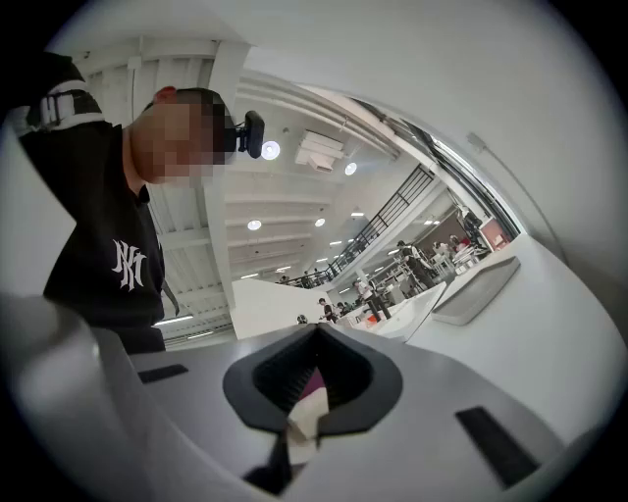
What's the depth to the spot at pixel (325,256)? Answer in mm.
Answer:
About 7394 mm.
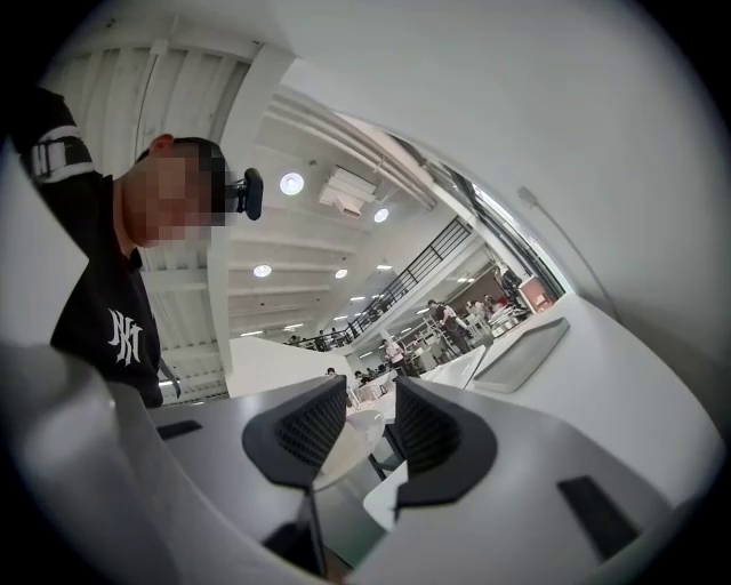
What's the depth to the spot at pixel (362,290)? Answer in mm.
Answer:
About 6940 mm.
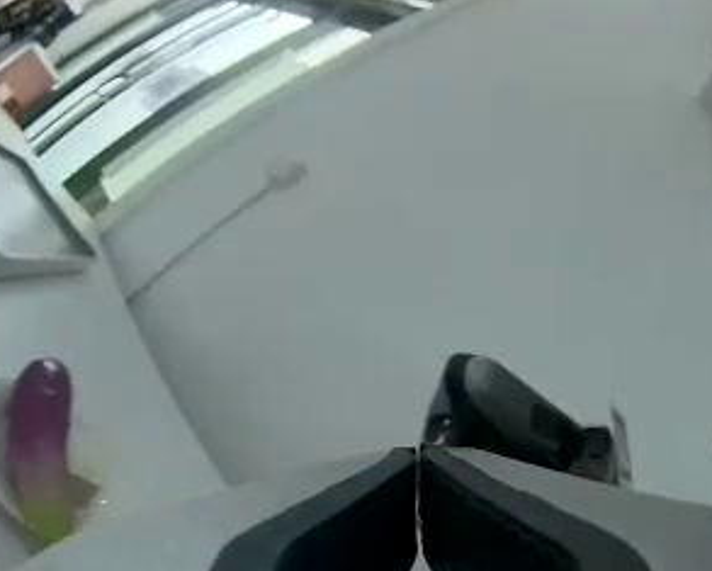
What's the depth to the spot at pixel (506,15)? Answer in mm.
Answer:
About 1303 mm.
